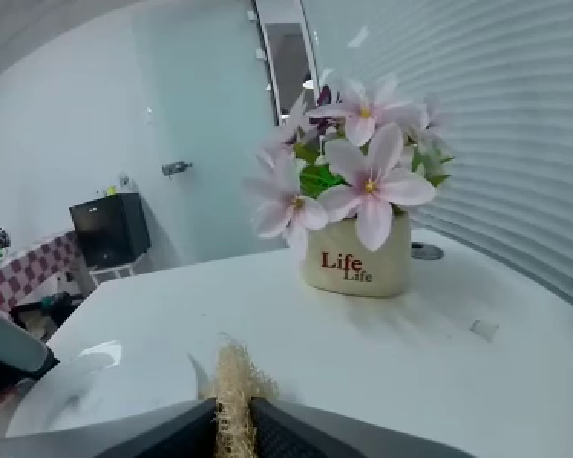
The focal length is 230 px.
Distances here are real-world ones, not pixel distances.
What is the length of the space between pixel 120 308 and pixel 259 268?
19.3 cm

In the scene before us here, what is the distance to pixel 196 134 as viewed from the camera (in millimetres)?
1654

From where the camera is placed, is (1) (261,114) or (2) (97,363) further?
(1) (261,114)

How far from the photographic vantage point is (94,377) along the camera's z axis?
120mm

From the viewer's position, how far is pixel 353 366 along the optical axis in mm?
140

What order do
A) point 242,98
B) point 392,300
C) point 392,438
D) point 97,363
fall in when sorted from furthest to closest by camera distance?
point 242,98, point 392,300, point 97,363, point 392,438

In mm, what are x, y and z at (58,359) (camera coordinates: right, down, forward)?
(-225, 120, 135)

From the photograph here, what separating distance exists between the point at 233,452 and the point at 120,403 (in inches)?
4.14

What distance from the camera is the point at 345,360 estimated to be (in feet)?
0.479

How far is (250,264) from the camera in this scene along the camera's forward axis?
327 mm

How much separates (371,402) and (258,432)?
0.076m

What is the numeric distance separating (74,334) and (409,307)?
36.3 cm

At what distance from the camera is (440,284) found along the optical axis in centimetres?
24.0

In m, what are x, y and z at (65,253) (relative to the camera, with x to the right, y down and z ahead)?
(-1.525, 0.088, 1.166)

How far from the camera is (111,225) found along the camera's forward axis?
4.344ft

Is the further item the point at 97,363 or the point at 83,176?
the point at 83,176

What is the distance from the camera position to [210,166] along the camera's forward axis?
5.685ft

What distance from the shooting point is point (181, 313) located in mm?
214

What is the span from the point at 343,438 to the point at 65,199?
2.385 m

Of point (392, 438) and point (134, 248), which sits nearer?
point (392, 438)

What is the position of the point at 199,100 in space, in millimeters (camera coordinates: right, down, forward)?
(-594, -984, 1602)

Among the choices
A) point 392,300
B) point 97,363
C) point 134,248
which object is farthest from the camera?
point 134,248

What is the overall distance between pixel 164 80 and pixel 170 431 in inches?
81.29
